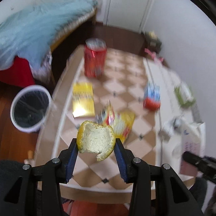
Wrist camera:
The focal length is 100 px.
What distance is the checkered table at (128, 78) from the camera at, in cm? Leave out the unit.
34.8
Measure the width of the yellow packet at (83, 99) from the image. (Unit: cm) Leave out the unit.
6.0
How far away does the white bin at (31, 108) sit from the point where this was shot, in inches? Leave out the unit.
22.4
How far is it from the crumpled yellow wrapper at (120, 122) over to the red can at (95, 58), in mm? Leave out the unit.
183
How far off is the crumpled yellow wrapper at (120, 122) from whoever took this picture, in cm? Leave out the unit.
22.3
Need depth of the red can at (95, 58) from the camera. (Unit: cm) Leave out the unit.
25.2
